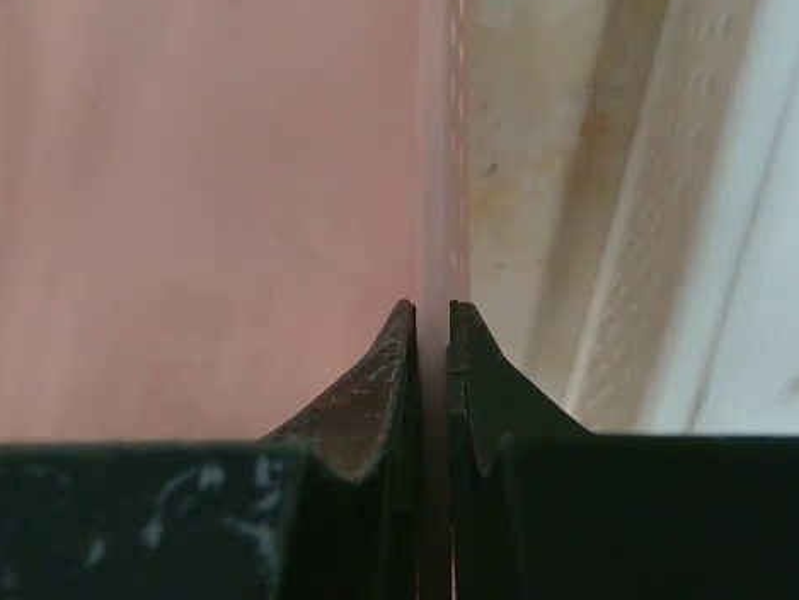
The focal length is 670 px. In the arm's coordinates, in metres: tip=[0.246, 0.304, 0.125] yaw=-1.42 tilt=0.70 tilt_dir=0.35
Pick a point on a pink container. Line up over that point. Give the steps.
Pink container: at (189, 17)
Spot straight below the gripper: (493, 223)
Offset right in the image ≈ -0.105 m
Offset up in the image ≈ 0.074 m
Image right, in the arm's axes = (cos(yaw), sin(yaw)) = (cos(-1.42), sin(-1.42)) = (0.150, -0.989)
Image up, in the arm's axes = (-sin(yaw), cos(yaw)) = (0.989, 0.150)
Move = offset right × image right + offset up × image up = -0.105 × (0.150, -0.989) + 0.074 × (0.989, 0.150) = (0.057, 0.115) m
Target = tip + move = (0.246, 0.304) + (0.057, 0.115) = (0.303, 0.419) m
Distance to move = √(0.057² + 0.115²) = 0.128 m
Lined up before moving (within 0.02 m)? 0.128 ≥ 0.02, so no
